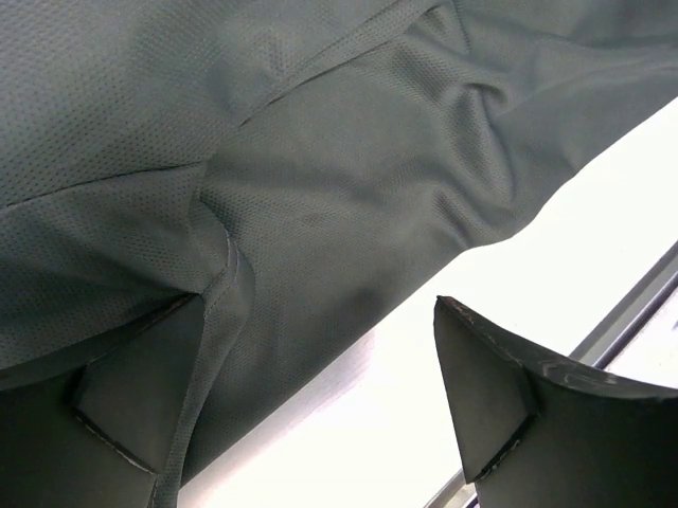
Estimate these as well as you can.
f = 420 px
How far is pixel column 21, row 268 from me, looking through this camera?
114 millimeters

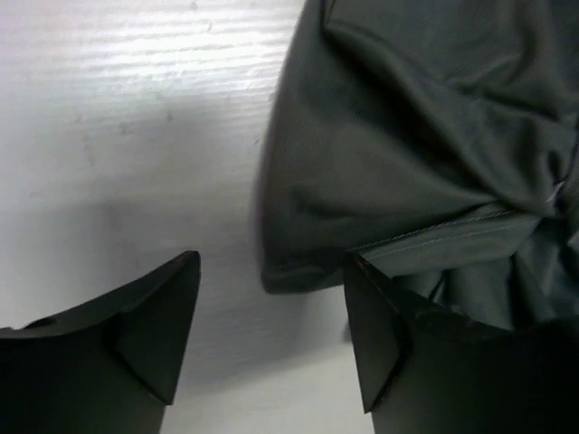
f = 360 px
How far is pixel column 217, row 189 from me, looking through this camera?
148 millimeters

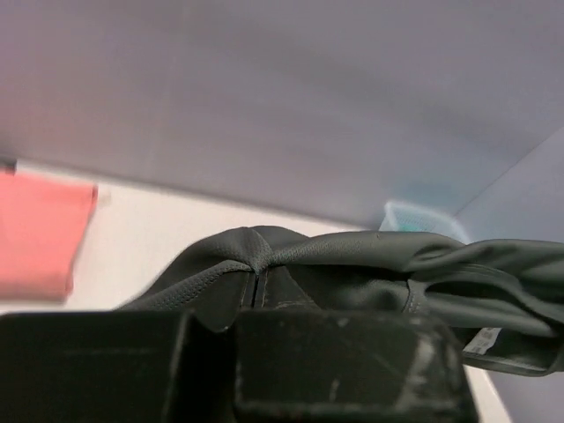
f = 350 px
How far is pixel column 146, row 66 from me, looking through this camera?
534 millimeters

